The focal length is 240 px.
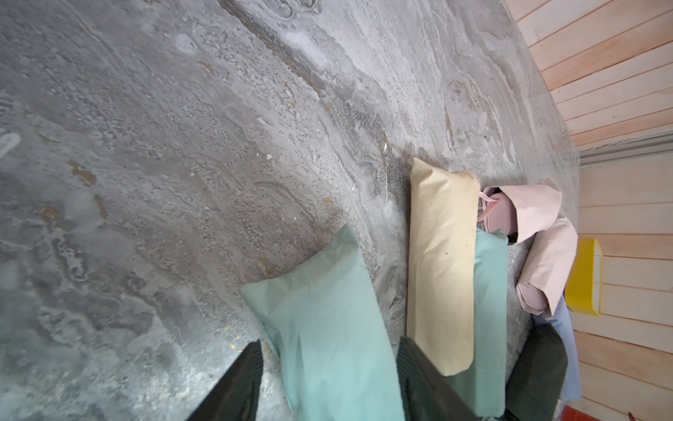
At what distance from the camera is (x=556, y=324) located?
360 millimetres

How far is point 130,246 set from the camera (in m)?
0.114

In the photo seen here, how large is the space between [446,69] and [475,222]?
179mm

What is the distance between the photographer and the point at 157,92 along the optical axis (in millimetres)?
122

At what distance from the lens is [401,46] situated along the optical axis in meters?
0.232

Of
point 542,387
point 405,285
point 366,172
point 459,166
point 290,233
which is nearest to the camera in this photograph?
point 290,233

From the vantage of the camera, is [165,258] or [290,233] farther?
[290,233]

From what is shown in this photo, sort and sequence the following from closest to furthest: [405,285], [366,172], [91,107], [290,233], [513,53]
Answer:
[91,107], [290,233], [366,172], [405,285], [513,53]

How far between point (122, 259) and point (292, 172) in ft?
0.328

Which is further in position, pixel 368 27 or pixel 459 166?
pixel 459 166

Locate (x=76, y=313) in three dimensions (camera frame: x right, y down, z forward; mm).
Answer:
(-111, 40, 103)

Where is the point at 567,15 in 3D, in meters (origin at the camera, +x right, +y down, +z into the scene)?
(0.405, -0.319, 0.402)

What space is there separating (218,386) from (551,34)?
0.672 metres

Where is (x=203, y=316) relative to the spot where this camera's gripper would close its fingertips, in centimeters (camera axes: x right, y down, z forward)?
(-7.0, 0.1, 3.4)

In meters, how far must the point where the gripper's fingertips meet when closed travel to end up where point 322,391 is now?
0.055

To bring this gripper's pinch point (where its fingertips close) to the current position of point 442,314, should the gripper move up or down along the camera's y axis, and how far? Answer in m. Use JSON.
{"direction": "down", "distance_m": 0.024}

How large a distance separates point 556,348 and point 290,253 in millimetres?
436

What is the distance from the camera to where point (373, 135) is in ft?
0.674

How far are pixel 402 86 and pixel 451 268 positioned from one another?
16.5cm

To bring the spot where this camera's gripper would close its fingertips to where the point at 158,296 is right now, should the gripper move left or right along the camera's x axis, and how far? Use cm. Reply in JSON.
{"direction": "left", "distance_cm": 8.7}

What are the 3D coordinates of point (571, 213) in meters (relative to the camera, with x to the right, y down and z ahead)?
(0.567, -0.004, 0.553)

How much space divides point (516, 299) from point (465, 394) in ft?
0.712

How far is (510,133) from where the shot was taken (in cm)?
37.1

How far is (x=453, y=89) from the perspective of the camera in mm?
282

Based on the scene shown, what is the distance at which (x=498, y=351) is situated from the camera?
22.2 centimetres

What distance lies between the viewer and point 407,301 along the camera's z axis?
22.0 cm
